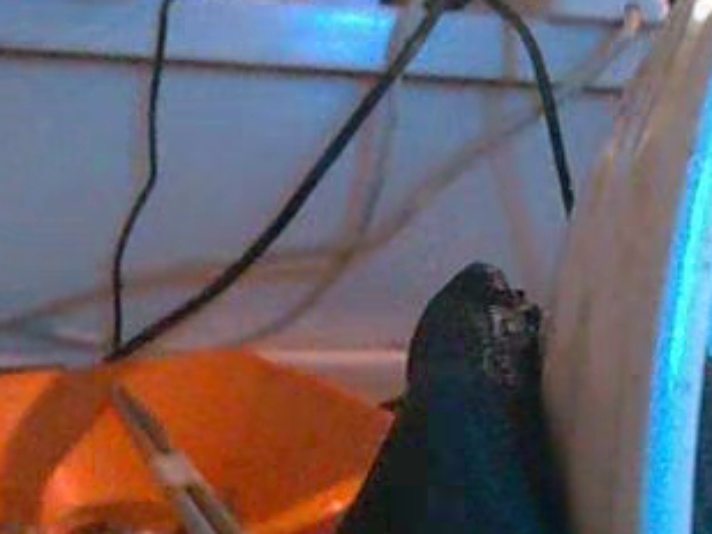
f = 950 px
Q: Could you estimate how far the orange bowl at (98, 484) is from the camera?
A: Approx. 0.402 metres.
Q: Could you estimate how far point (188, 477) is from the camera?
A: Approx. 0.313 metres.
Q: Could you estimate how far point (132, 507) is from the camera?
A: Approx. 0.394 metres.
Q: Could you estimate how far point (486, 89) is from the camera?
A: Approx. 0.522 metres.
Q: Could you estimate how far point (555, 368) is from the camera?
A: Approx. 0.074 metres.
Q: Could you estimate how far point (271, 438) is from the camera?
A: Approx. 0.419 metres.
Q: Camera distance of point (636, 461)?
A: Approx. 0.058 metres.
Q: Say whether point (463, 287) is located less than 0.14 metres from the camera that shot this. Reply YES or NO.
A: YES.
